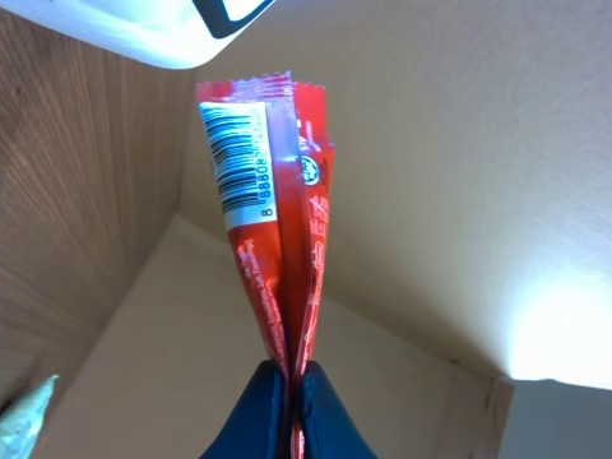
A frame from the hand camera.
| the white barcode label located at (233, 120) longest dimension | 2.8 centimetres. |
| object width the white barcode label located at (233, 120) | 1.3 centimetres. |
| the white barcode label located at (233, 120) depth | 9.4 centimetres. |
